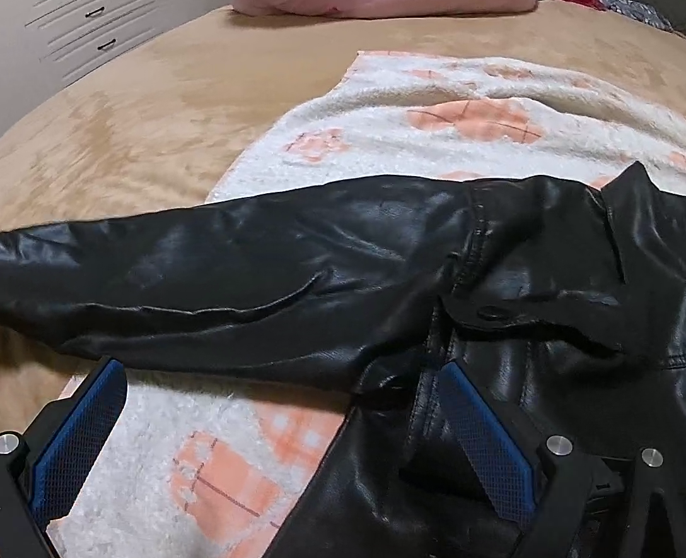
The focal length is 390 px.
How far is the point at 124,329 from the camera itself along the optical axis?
0.700 ft

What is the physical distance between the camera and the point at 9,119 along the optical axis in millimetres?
1050

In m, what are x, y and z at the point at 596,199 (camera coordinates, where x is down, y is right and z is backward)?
(-0.057, 0.206, -0.257)

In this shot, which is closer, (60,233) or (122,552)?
(122,552)

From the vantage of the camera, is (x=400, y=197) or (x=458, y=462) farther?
(x=400, y=197)

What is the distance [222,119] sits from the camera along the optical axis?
427 millimetres

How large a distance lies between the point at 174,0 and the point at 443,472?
2356 millimetres

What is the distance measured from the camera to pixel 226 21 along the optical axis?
0.857m

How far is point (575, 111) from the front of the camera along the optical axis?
379mm

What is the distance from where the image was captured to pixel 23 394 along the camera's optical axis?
199 millimetres

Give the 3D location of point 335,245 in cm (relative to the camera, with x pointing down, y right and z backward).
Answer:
(-2.1, -0.5, -24.2)

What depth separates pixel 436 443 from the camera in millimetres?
157

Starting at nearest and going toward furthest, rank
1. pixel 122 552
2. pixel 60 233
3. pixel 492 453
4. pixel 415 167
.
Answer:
1. pixel 492 453
2. pixel 122 552
3. pixel 60 233
4. pixel 415 167

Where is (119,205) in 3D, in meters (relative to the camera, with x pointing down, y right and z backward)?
(-0.071, -0.218, -0.330)

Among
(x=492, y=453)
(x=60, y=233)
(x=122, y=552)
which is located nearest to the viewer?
(x=492, y=453)

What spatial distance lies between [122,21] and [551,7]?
1.881 meters

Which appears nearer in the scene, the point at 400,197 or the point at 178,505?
the point at 178,505

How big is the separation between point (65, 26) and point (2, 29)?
325 millimetres

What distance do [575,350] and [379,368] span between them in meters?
0.102

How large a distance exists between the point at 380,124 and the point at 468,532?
1.161 feet

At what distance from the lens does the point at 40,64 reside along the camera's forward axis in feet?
3.562

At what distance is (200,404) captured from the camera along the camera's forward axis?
194mm

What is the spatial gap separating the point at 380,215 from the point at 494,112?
0.226 metres
